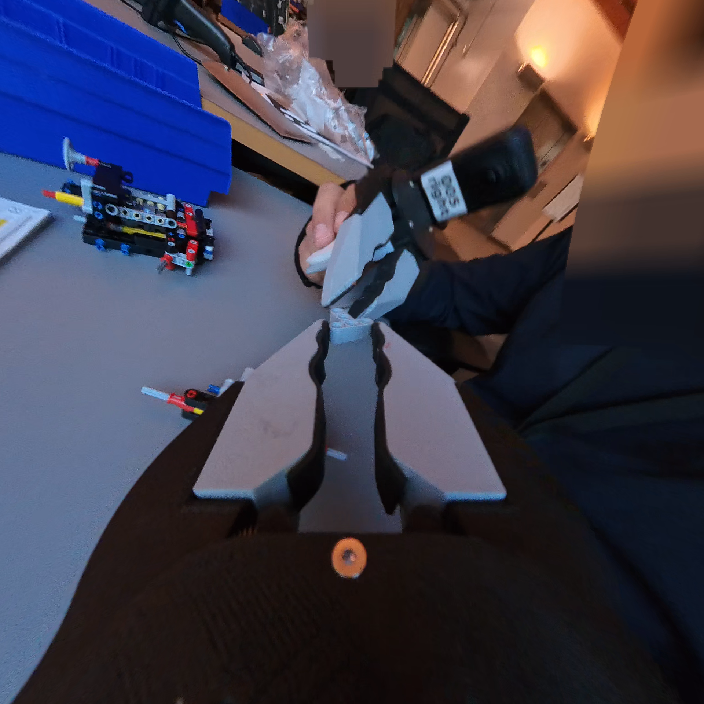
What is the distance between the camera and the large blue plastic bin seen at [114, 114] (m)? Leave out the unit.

0.265

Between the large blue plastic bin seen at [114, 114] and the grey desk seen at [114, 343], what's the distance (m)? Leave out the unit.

0.224

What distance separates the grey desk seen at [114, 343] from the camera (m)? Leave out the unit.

0.198

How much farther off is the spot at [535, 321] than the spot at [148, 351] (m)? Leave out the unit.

0.131

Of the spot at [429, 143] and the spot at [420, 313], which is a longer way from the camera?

spot at [429, 143]

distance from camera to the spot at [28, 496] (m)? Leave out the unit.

0.132

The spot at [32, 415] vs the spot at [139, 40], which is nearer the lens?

spot at [32, 415]

